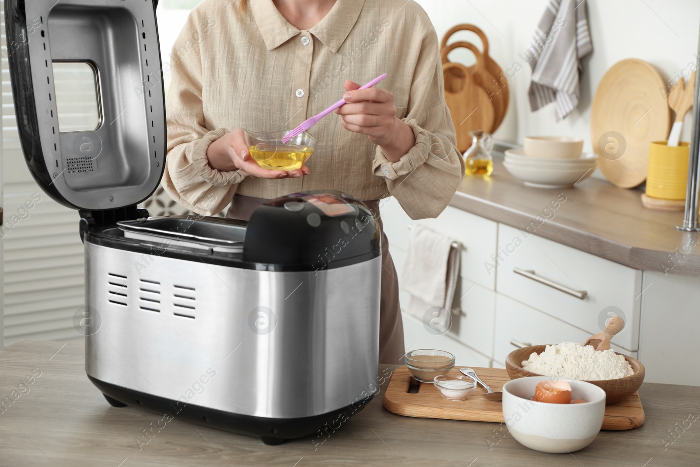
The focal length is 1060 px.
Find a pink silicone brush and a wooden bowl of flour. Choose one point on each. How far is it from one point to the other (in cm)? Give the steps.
Pink silicone brush: pixel (325, 113), depth ≈ 146.3 cm
Wooden bowl of flour: pixel (606, 385), depth ≈ 127.9 cm
Difference across the image ≈ 48.9 cm
Depth difference = 146.3 − 127.9 = 18.4 cm
Straight-line distance = √(difference across the image² + depth difference²) = √(48.9² + 18.4²) = 52.2 cm
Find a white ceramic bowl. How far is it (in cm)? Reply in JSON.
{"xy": [553, 416], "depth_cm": 118.3}
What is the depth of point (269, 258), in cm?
115.7
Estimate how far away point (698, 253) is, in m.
1.857
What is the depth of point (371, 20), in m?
1.664
